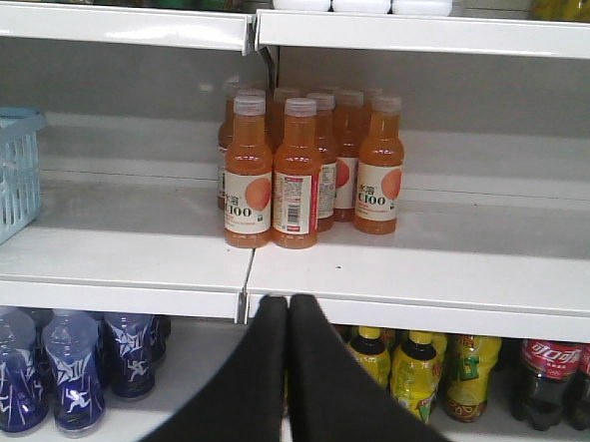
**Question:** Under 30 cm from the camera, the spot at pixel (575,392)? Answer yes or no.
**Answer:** No

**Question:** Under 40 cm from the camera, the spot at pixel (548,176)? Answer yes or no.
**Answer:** No

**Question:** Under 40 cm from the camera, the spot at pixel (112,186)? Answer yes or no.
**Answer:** No

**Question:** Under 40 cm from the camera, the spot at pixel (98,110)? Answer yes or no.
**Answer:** No

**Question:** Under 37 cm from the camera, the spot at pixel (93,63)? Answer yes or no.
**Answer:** No

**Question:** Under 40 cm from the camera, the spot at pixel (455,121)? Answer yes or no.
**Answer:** No

